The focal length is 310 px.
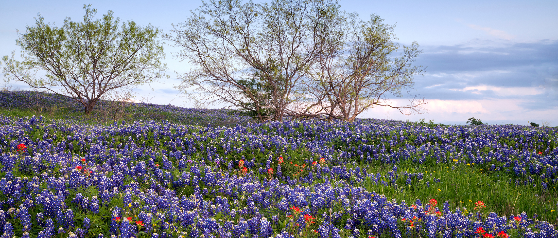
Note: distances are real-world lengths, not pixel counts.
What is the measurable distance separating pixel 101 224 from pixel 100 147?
4.60 m

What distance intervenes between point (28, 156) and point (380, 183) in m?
6.78

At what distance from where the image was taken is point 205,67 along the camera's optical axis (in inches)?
711

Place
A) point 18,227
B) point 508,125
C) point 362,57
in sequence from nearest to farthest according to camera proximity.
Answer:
1. point 18,227
2. point 362,57
3. point 508,125

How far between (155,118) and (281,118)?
37.5 ft

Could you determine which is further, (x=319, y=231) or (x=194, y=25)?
(x=194, y=25)

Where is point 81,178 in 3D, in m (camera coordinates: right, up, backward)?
(-2.80, -0.85, -4.35)

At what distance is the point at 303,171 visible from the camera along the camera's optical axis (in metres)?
7.71

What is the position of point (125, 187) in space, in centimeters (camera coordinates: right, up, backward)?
(-240, -107, -479)

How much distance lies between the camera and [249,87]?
60.0ft

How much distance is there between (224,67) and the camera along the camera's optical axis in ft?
58.8

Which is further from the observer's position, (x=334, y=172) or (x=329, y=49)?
(x=329, y=49)

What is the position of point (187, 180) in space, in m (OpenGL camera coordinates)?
(-1.62, -1.09, -5.44)

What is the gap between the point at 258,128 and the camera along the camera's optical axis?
39.0ft

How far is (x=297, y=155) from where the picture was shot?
826 centimetres

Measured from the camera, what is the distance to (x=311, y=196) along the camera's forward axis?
4.76 metres

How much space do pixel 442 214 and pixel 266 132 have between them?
7334 millimetres

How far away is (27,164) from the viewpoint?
5375 mm

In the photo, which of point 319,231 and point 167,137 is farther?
point 167,137

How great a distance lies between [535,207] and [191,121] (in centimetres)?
2021

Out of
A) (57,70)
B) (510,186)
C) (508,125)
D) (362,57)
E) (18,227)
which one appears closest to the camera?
(18,227)

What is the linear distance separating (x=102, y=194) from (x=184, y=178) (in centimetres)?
151

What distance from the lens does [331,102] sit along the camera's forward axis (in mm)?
17547
